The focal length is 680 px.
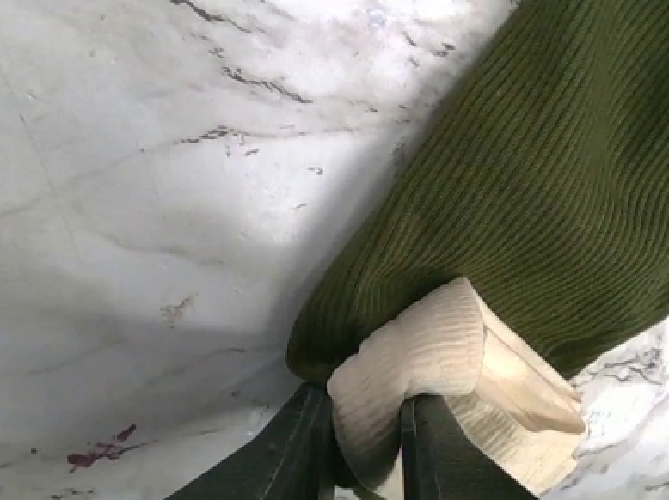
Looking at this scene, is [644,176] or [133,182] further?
[644,176]

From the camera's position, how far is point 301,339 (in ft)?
0.480

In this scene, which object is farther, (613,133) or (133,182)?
(613,133)

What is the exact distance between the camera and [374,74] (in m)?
0.136

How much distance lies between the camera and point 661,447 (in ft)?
0.782

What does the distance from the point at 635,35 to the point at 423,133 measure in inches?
2.06

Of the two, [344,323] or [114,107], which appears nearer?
[114,107]

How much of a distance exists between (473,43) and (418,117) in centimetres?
1.9

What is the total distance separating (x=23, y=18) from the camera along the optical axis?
4.28 inches

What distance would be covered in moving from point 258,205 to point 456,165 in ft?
0.137

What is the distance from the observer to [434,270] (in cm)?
14.8

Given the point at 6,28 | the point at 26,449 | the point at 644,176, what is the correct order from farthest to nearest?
1. the point at 644,176
2. the point at 26,449
3. the point at 6,28

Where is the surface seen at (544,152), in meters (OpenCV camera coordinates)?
(0.045, -0.021, 0.143)

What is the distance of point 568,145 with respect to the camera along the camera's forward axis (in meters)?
0.145

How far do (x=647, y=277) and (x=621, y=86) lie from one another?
0.046 m

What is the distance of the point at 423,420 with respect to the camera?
0.110 metres

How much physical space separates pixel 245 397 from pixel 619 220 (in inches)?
3.78

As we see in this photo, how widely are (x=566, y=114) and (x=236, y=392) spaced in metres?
0.093

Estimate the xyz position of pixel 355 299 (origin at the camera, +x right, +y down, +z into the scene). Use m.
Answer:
(0.005, 0.011, 0.141)

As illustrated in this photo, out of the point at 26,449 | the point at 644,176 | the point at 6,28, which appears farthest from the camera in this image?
the point at 644,176

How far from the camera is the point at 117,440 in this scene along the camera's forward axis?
0.141 m

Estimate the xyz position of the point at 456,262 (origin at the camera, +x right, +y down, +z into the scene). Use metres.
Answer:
(0.027, 0.003, 0.148)

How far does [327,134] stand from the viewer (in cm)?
13.7
